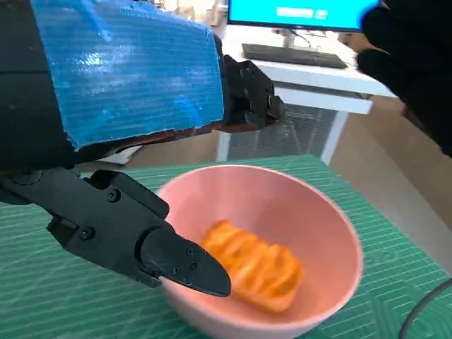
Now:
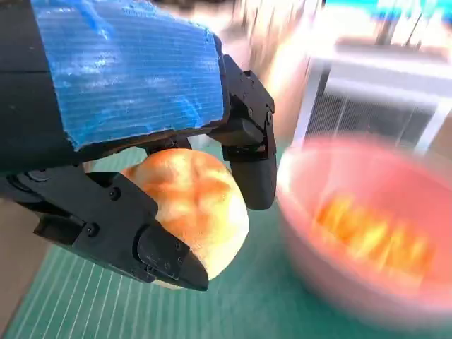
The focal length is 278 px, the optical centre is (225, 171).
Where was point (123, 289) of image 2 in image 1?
out of view
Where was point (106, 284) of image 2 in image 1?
out of view
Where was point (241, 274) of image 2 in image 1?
[141, 304]
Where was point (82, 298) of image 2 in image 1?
out of view
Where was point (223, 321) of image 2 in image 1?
out of view
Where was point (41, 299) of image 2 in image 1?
out of view
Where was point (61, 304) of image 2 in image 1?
out of view
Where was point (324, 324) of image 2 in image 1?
out of view
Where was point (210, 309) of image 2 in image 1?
out of view
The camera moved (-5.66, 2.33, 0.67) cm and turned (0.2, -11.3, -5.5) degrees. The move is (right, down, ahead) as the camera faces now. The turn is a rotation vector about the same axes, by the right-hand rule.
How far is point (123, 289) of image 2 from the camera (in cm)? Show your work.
Match in image 1: out of view, so can't triangulate
Depth ≈ 25.6 cm
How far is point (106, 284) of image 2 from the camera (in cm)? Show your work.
Match in image 1: out of view, so can't triangulate
Depth ≈ 25.9 cm
